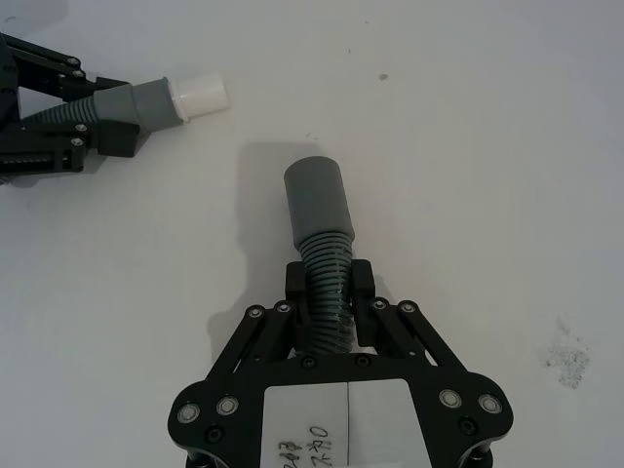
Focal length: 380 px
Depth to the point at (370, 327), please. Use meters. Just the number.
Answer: 0.150
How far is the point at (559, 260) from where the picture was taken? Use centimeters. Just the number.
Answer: 17.6
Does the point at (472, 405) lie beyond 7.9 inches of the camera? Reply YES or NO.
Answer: NO
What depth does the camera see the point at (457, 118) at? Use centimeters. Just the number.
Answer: 20.1
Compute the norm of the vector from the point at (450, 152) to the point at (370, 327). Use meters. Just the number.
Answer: 0.102
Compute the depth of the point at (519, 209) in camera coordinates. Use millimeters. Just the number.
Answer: 184
